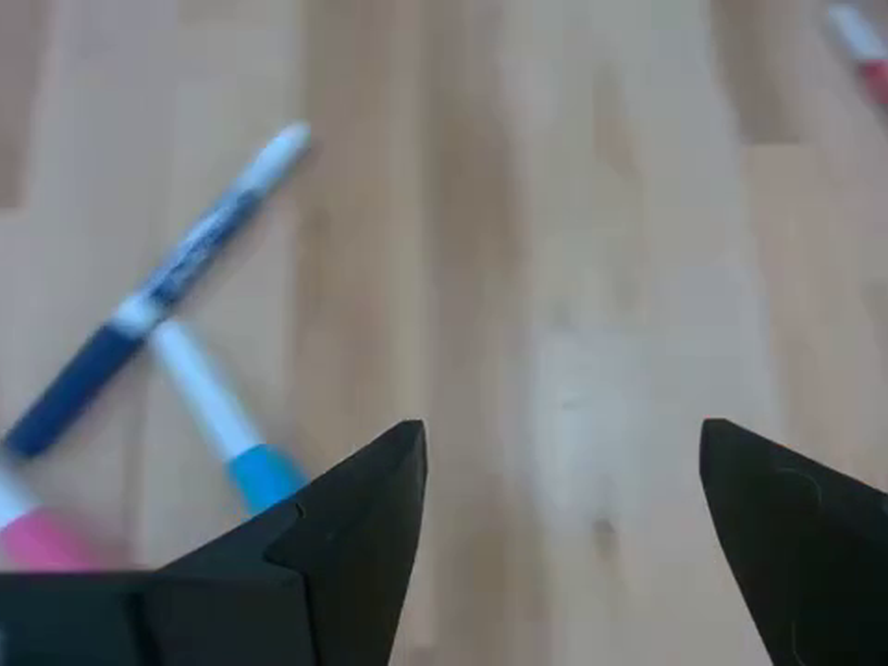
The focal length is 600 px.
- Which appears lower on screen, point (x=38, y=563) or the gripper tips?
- point (x=38, y=563)
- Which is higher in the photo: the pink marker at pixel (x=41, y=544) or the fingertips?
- the fingertips
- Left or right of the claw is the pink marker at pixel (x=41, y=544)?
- left
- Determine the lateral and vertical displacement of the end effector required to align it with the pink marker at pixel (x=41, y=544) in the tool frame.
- 5.5 inches to the left, then 2.2 inches down
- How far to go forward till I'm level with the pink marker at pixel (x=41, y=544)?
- 1.5 inches
